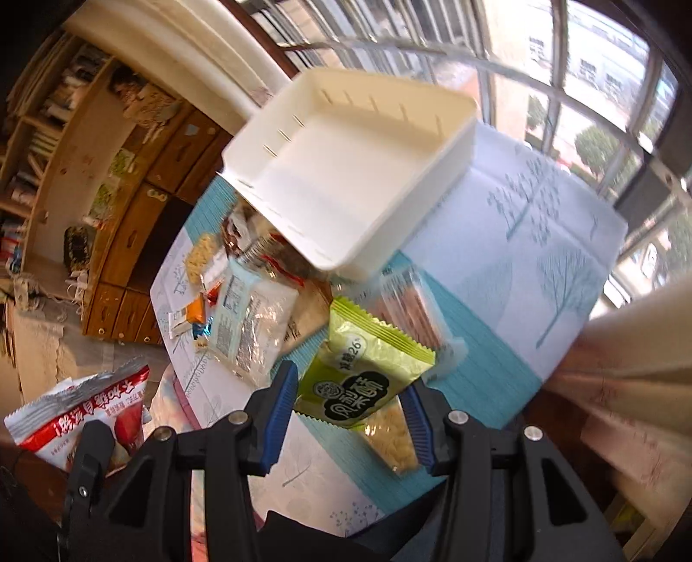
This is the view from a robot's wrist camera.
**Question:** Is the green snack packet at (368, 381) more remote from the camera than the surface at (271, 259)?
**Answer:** No.

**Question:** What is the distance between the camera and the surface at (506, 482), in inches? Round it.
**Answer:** 2 inches.

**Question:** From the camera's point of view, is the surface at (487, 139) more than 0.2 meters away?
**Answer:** Yes.

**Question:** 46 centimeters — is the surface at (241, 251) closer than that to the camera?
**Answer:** Yes.

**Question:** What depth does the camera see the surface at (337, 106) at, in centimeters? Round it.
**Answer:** 38 centimeters.

